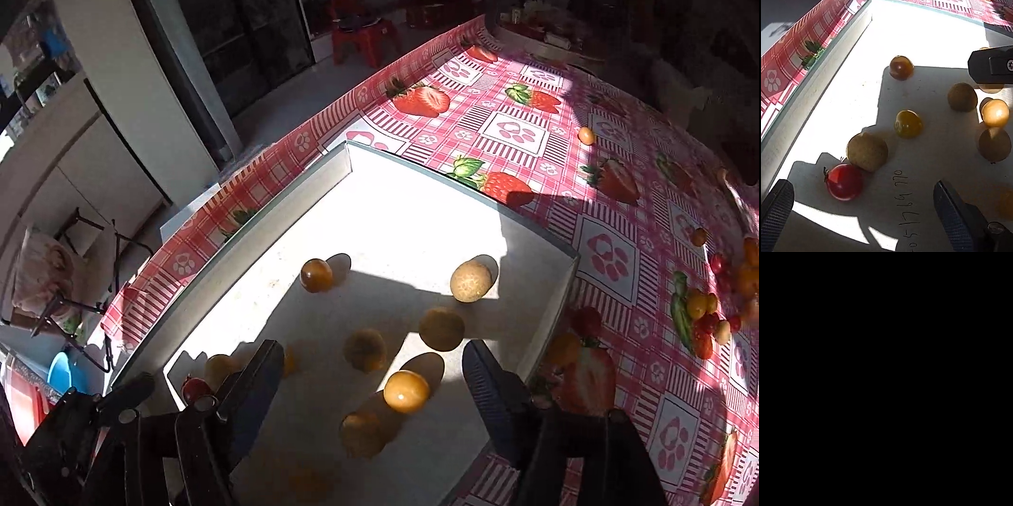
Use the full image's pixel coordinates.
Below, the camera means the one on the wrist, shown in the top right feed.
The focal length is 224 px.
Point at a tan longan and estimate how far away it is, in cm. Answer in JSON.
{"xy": [867, 152], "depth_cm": 13.8}
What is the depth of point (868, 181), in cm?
14.7
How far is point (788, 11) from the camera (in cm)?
148.4
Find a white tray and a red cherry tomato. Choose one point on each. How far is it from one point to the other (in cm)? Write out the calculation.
White tray: at (824, 78), depth ~ 19.4 cm
Red cherry tomato: at (843, 182), depth ~ 12.6 cm
Gap in the image plane ~ 7.7 cm
Depth gap = 19.4 - 12.6 = 6.8 cm
Straight-line distance = sqrt(gap in the image plane**2 + depth gap**2) = sqrt(7.7**2 + 6.8**2) = 10.3 cm
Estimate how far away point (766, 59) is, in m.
0.15
